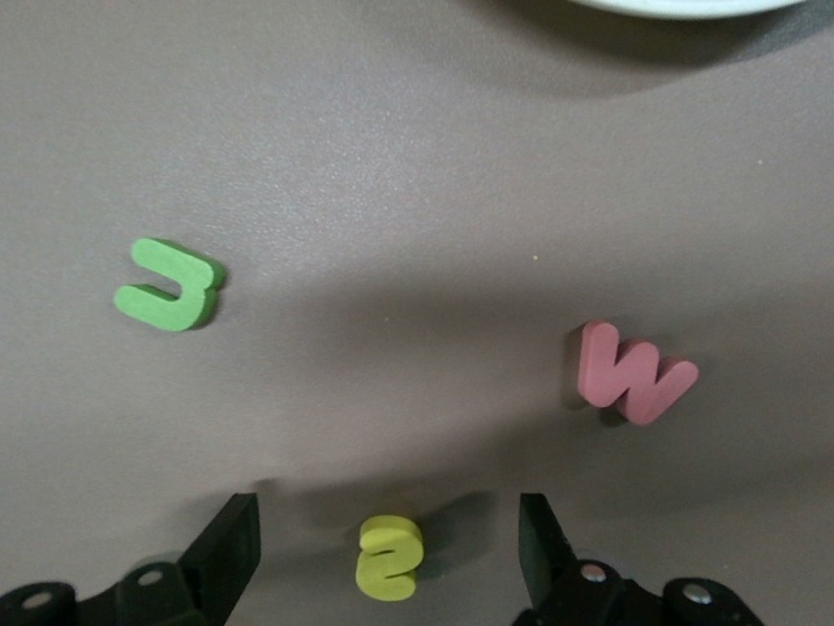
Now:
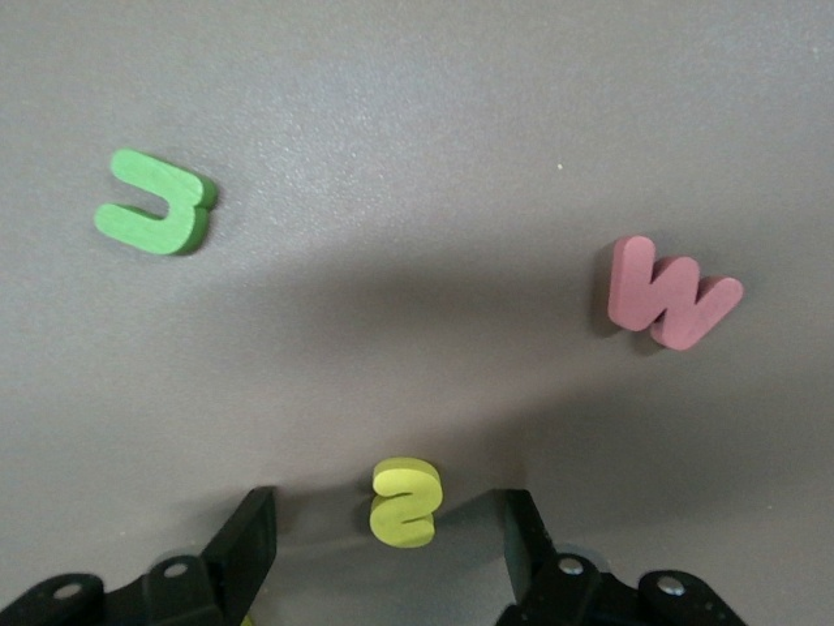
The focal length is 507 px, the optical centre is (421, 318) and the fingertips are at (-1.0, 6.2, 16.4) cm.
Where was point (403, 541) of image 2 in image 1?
[385, 595]
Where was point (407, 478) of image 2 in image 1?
[391, 537]
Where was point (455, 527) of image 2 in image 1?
[435, 580]
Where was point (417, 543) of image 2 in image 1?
[399, 597]
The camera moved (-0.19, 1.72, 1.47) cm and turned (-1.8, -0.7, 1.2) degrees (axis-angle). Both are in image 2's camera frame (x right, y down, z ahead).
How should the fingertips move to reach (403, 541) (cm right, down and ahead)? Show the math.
Same point in image 1: (385, 595)
Lens distortion: small
With the camera's turn undone = (385, 595) rotated by (1.8, 0.7, -1.2) degrees = (397, 575)
Shift in y = 575 - 541 = 34 px
Pixels from centre = 575 - 318 = 257 px
Depth = (focal length * move down - pixels from centre * move ahead) / shift = (507 * 1.72 - 257 * 1.47) / 34 = (872.04 - 377.79) / 34 = 494.25 / 34 = 14.5 cm
Right of the camera = (x - centre x) * depth / focal length = (403 - 421) * 14.5 / 507 = -0.5 cm
Down from the camera = (y - centre y) * depth / focal length = (541 - 318) * 14.5 / 507 = 6.4 cm
From the fingertips = (right, down, depth) - fingertips = (-0.5, 6.4, 14.5) - (-1.0, 6.2, 16.4) = (0.5, 0.2, -1.9) cm
Between the fingers? yes
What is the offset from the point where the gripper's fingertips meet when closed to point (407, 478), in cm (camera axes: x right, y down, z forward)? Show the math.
Same point in image 1: (391, 537)
Lens distortion: small
With the camera's turn undone = (391, 537) rotated by (1.8, 0.7, -1.2) degrees = (402, 519)
Shift in y = 519 - 478 = 41 px
Pixels from centre = 519 - 318 = 201 px
Depth = (focal length * move down - pixels from centre * move ahead) / shift = (507 * 1.72 - 201 * 1.47) / 41 = (872.04 - 295.47) / 41 = 576.57 / 41 = 14.1 cm
Right of the camera = (x - centre x) * depth / focal length = (407 - 421) * 14.1 / 507 = -0.4 cm
Down from the camera = (y - centre y) * depth / focal length = (478 - 318) * 14.1 / 507 = 4.4 cm
From the fingertips = (right, down, depth) - fingertips = (-0.4, 4.4, 14.1) - (-1.0, 6.2, 16.4) = (0.6, -1.8, -2.3) cm
Between the fingers? no
